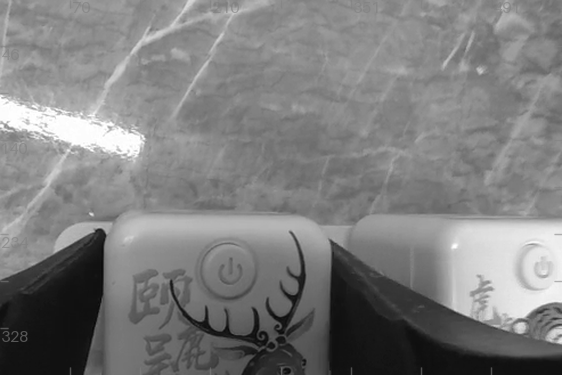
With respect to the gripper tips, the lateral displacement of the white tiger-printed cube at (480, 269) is 8cm right.
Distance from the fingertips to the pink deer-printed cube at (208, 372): 5cm.
